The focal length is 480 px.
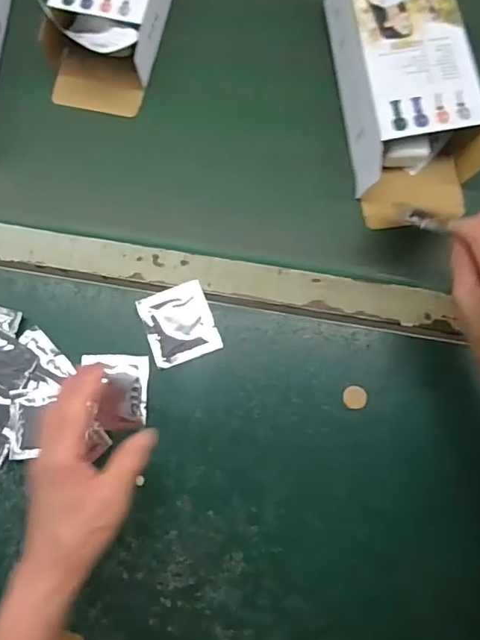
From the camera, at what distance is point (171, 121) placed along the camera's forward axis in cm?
53.9

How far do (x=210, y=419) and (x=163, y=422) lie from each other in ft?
0.15

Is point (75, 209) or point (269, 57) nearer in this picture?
point (75, 209)

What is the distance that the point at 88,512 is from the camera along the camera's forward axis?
322 mm

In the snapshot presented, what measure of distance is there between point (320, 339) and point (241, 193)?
191 mm

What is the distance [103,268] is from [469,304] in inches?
12.78

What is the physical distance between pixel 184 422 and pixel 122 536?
0.378 ft

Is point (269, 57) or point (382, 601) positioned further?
point (269, 57)

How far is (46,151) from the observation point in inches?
19.72

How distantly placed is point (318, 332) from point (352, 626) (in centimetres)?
26.1

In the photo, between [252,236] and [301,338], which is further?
[252,236]

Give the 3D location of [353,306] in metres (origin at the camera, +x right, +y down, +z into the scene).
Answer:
(0.106, -0.012, 0.476)

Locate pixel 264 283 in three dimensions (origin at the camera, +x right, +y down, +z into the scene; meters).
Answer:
(0.022, -0.035, 0.478)

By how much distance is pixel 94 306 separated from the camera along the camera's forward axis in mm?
459

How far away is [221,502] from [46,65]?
485mm

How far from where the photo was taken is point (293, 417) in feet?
1.46

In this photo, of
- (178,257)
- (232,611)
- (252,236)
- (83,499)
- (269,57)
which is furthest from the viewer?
(269,57)

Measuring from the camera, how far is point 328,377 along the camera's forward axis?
45.8 centimetres

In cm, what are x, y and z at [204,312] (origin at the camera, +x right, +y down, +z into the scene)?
(-3.5, -0.7, 46.4)

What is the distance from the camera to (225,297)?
0.47 m

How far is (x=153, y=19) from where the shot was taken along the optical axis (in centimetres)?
50.6

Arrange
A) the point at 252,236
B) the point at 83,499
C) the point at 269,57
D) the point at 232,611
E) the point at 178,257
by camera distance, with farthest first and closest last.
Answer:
the point at 269,57 > the point at 252,236 > the point at 178,257 > the point at 232,611 > the point at 83,499

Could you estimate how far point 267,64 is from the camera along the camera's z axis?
67.4cm
